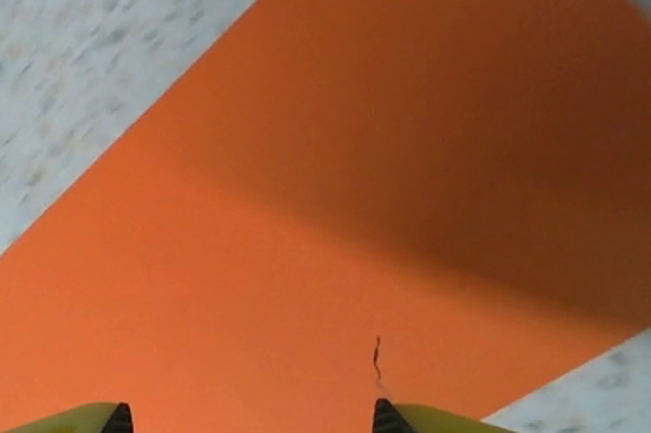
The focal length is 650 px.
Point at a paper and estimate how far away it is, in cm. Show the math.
Pixel: (374, 204)
Opposite edges: (181, 79), (491, 414)
Span in pixels = sqrt((491 - 181)**2 + (414 - 79)**2) = 456 px
Actual span ~ 9.5 cm
Depth = focal length * actual span / span in pixels = 650 * 9.5 / 456 = 13.5 cm
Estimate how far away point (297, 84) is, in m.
0.134
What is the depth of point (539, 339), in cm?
12.2
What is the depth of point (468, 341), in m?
0.127
